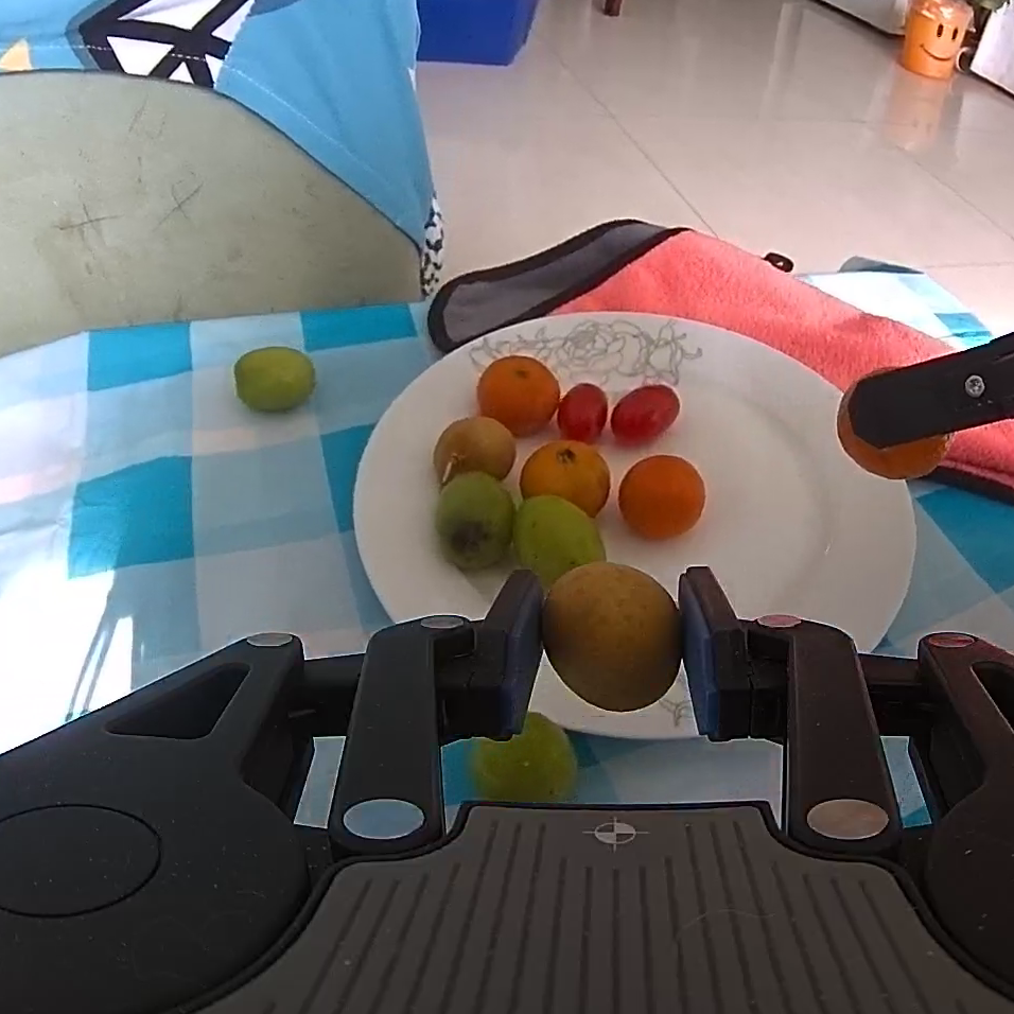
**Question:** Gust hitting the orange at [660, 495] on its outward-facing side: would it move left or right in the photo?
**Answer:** Left.

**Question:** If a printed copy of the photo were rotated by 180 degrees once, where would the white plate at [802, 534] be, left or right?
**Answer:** Left.

